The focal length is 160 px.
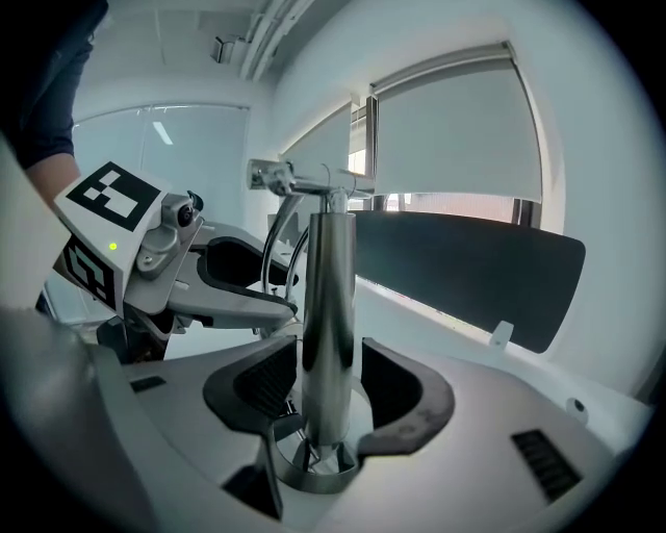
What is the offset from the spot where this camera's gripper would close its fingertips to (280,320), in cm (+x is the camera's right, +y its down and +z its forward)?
(-3.5, -0.8, 1.3)

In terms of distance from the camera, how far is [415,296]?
0.42 metres

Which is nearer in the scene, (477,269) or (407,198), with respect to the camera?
(477,269)

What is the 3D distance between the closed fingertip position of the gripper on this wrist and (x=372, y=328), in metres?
0.27

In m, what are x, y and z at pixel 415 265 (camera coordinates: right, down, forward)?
(0.230, 0.005, 0.406)

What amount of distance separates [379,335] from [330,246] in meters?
0.31

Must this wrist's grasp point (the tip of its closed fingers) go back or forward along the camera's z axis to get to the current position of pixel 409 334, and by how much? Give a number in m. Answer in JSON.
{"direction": "forward", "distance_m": 0.211}

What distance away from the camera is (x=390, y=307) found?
430 millimetres

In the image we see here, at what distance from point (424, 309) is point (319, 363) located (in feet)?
1.40

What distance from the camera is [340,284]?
3.20 inches

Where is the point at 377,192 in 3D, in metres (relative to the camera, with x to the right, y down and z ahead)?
(0.228, -0.370, 0.749)

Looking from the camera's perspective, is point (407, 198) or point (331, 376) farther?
point (407, 198)

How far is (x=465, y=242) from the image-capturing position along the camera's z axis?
29.0 cm

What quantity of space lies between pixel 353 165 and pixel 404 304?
80.2cm

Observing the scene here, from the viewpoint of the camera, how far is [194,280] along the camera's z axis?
0.296 ft

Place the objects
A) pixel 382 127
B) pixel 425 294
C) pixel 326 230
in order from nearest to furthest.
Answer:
1. pixel 326 230
2. pixel 425 294
3. pixel 382 127

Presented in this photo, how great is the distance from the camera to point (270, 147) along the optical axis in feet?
5.02

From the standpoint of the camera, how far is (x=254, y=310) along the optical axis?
0.11 metres

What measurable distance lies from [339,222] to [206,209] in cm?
200.6

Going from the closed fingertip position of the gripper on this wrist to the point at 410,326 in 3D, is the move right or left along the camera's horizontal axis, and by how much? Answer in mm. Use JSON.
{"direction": "right", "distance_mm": 196}

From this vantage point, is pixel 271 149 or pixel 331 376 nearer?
pixel 331 376

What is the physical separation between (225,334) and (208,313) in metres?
0.27

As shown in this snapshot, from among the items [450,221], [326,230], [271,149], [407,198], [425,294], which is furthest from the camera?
[271,149]

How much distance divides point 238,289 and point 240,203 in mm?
1933

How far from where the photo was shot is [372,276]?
1.789ft

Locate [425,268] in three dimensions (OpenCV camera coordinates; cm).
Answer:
(24.5, 1.1, 38.3)

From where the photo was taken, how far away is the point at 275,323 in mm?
117
